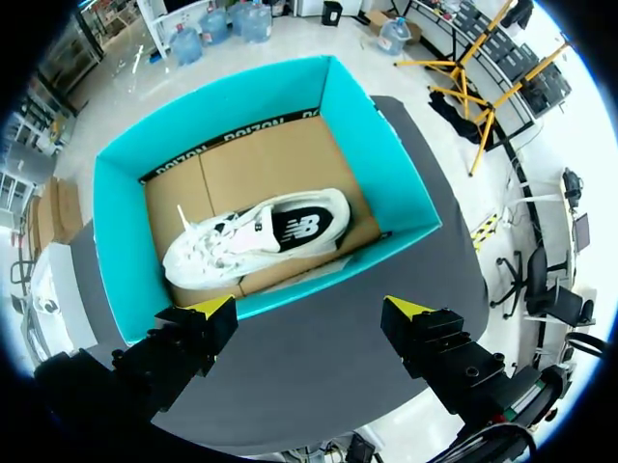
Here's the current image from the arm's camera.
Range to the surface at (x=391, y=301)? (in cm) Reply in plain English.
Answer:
The range from the camera to the surface at (x=391, y=301) is 9.9 cm.
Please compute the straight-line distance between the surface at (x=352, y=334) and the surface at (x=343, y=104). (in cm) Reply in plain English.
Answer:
distance from the surface at (x=352, y=334) to the surface at (x=343, y=104) is roughly 38.3 cm
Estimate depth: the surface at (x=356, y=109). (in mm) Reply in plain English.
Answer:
The surface at (x=356, y=109) appears at a camera distance of 251 mm.
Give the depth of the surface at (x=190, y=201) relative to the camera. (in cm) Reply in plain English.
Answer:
Relative to the camera, the surface at (x=190, y=201) sits at a depth of 32.0 cm.
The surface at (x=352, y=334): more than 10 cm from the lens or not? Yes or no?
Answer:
yes
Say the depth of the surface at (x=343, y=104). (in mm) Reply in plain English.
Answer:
Seen from the camera, the surface at (x=343, y=104) lies at a depth of 275 mm.
